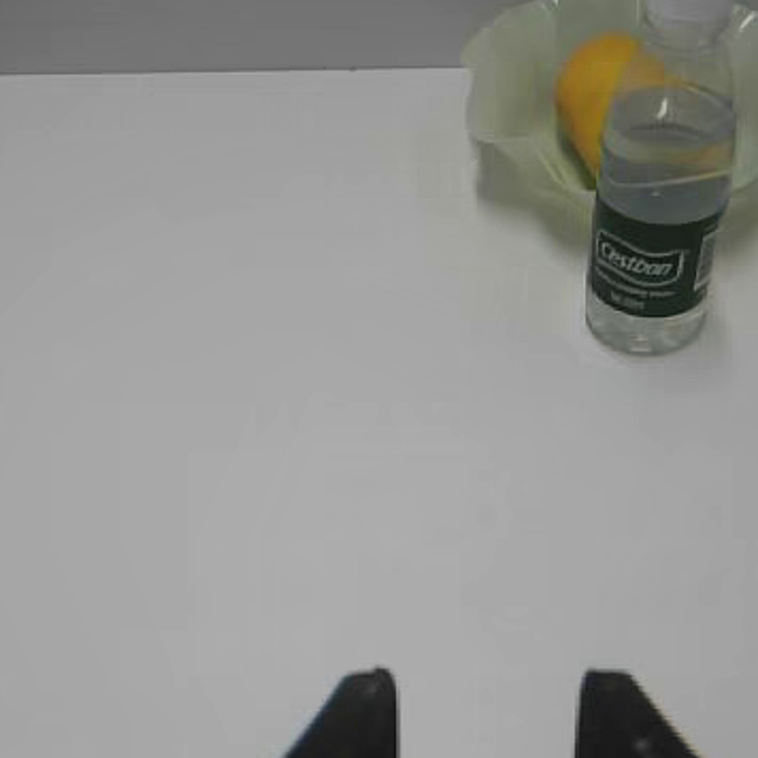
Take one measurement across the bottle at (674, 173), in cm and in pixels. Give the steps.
Physical size: about 5.4 cm
Edge pixels: (601, 165), (728, 179)
Apparent size = sqrt((728 - 601)^2 + (179 - 165)^2) = 128 px
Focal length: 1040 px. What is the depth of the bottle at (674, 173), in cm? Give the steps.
Depth = focal length * physical size / apparent size = 1040 * 5.4 / 128 = 43.9 cm
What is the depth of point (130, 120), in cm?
64.4
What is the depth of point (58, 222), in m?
0.577
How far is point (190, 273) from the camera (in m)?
0.547
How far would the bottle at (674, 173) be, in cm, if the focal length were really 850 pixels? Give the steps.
Depth = focal length * physical size / apparent size = 850 * 5.4 / 128 = 35.9 cm
